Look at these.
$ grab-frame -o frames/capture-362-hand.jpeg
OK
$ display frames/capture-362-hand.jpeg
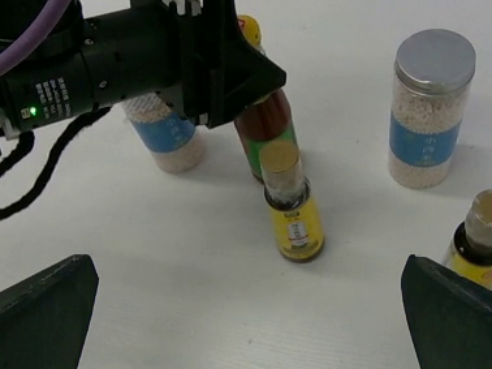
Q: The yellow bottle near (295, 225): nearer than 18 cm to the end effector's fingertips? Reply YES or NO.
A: NO
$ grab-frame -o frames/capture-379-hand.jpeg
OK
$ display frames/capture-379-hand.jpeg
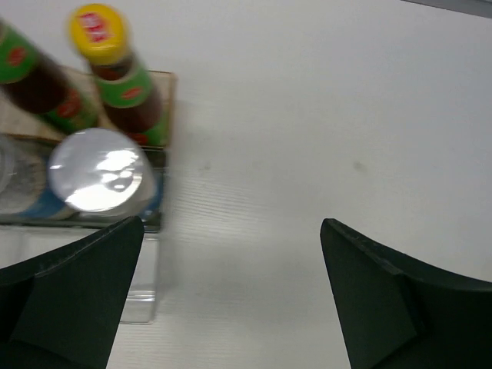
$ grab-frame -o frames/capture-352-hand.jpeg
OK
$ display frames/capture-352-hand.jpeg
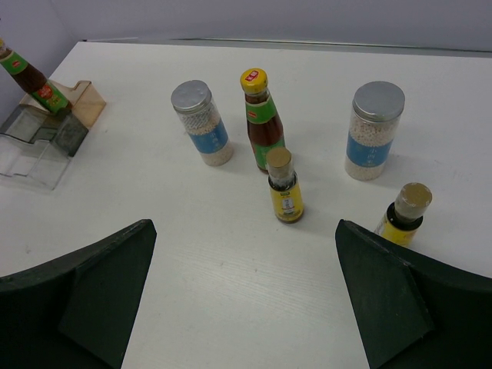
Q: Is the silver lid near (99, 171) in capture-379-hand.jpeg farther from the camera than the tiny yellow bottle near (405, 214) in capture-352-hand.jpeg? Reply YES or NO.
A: NO
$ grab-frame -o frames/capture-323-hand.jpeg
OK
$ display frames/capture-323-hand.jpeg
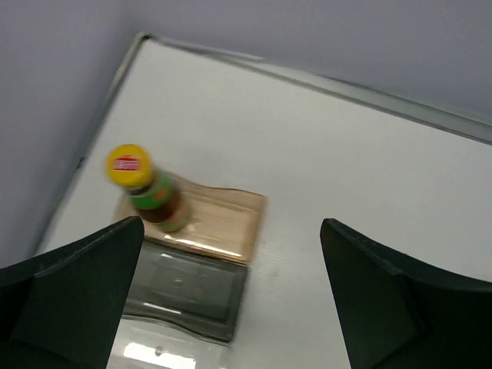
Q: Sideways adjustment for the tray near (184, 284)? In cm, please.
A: left 6.7 cm
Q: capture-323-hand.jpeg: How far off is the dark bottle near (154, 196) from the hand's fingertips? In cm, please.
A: 12.5 cm
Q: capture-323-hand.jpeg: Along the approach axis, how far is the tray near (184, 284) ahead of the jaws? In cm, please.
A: 6.4 cm
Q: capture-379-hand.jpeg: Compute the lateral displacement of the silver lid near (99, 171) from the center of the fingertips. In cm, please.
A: left 8.7 cm
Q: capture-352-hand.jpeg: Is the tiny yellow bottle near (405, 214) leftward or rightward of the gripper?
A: right
